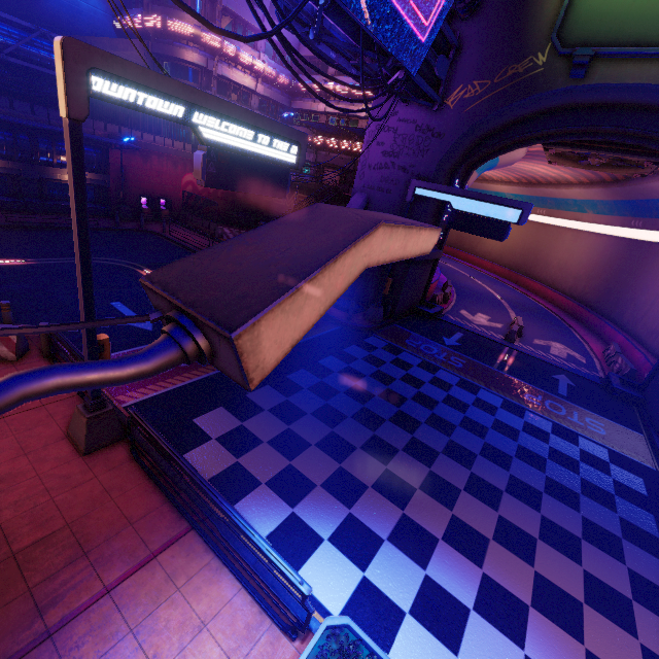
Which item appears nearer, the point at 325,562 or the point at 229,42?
the point at 325,562

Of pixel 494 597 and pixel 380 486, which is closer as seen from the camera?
pixel 494 597

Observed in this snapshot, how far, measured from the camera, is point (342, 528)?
693 centimetres

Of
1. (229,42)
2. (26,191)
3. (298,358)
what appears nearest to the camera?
(298,358)

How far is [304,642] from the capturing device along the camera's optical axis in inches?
195

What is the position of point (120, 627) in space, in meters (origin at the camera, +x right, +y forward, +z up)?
(-2.94, 4.64, -4.20)

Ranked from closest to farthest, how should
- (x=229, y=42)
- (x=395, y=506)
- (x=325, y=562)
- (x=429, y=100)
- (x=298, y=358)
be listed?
(x=325, y=562) < (x=395, y=506) < (x=298, y=358) < (x=429, y=100) < (x=229, y=42)

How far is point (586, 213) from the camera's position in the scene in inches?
1294

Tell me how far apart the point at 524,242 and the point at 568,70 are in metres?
32.9

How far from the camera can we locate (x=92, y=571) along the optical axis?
203 inches

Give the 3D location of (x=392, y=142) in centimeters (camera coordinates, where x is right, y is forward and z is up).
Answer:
(341, 1773, 1006)

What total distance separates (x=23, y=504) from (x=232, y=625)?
14.0 feet

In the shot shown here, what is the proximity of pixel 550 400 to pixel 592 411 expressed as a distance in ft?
6.06

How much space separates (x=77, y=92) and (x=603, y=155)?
24.2 meters

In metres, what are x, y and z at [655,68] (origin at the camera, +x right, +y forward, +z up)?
(11.69, 11.82, 9.36)

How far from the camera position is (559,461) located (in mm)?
10648

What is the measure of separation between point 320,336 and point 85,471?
397 inches

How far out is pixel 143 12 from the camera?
85.8ft

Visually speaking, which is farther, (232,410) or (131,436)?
(232,410)

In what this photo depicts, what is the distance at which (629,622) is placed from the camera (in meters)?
6.47

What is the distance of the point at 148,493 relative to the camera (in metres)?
6.49

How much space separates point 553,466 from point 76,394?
546 inches

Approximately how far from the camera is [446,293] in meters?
24.8
